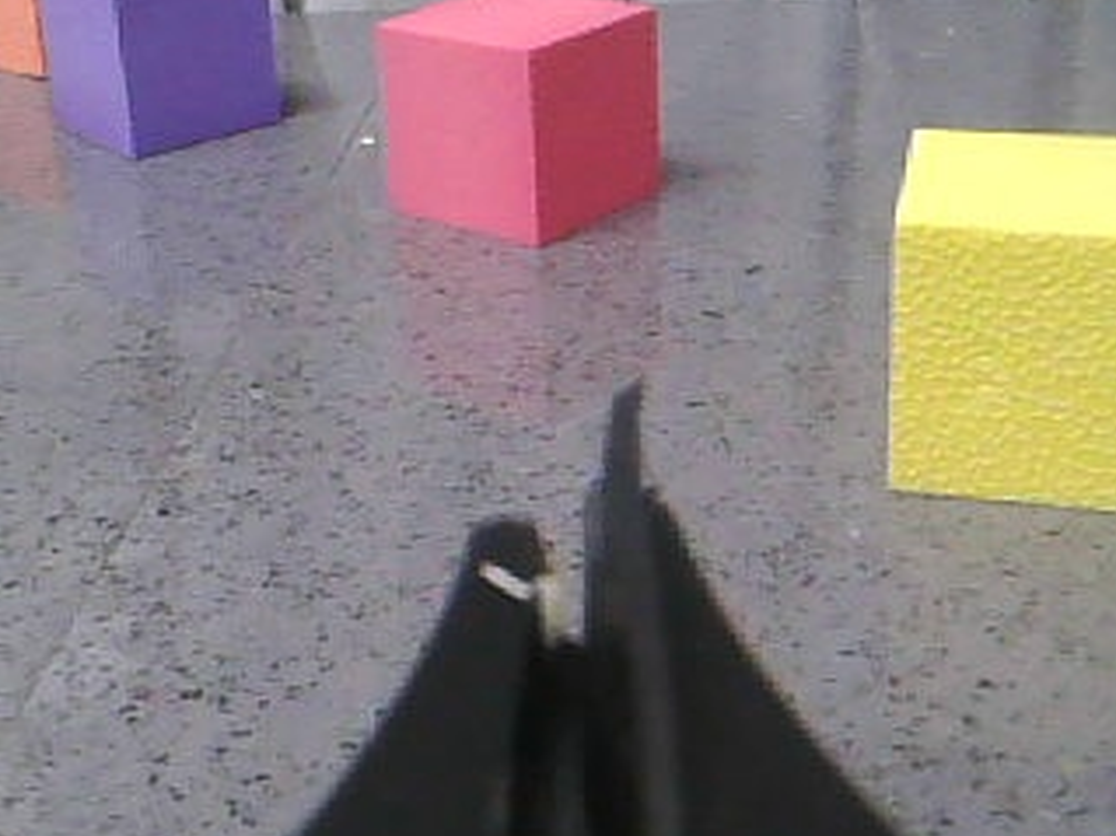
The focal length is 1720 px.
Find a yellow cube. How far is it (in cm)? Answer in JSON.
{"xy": [1054, 320], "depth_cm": 33.4}
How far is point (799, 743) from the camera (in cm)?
8.4
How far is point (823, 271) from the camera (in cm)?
47.3
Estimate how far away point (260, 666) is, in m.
0.309
